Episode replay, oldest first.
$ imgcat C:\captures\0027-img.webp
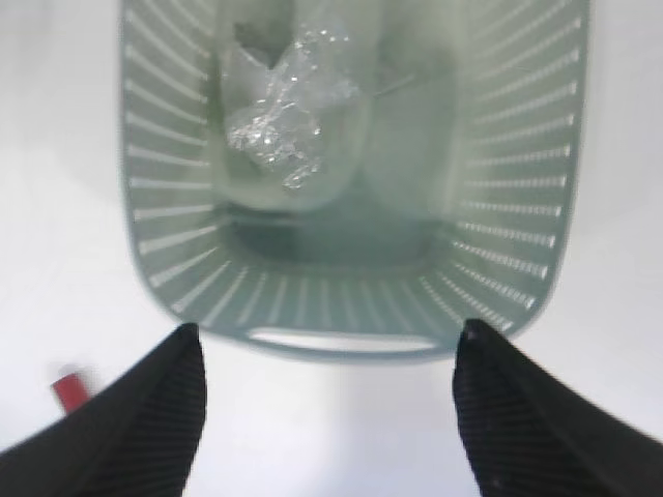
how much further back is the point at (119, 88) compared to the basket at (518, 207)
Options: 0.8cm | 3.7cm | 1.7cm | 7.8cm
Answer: 3.7cm
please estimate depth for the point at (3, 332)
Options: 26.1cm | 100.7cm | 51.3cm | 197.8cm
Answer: 26.1cm
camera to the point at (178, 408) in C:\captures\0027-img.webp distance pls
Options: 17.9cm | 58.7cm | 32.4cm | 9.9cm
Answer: 9.9cm
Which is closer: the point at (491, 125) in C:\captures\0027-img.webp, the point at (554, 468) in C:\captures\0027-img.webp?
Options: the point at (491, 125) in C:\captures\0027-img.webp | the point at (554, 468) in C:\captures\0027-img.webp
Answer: the point at (554, 468) in C:\captures\0027-img.webp
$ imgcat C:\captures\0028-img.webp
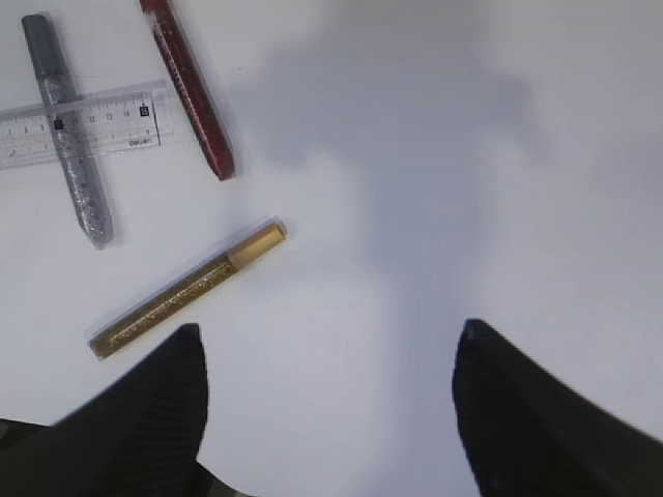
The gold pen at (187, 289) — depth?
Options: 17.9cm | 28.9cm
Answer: 28.9cm
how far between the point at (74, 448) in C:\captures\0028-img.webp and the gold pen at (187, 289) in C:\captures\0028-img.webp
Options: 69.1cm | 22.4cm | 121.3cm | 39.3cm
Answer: 22.4cm
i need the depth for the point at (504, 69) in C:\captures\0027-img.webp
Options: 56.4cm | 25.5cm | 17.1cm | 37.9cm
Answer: 25.5cm
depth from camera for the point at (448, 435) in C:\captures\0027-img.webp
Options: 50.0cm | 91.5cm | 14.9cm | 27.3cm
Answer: 27.3cm
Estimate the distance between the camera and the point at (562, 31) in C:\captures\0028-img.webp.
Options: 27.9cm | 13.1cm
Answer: 27.9cm
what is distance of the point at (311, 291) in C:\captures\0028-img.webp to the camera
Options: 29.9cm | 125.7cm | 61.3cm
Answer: 29.9cm
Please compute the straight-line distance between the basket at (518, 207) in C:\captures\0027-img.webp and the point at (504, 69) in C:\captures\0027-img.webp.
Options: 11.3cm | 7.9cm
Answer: 7.9cm
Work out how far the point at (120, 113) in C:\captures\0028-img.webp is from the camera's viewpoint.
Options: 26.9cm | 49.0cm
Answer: 26.9cm
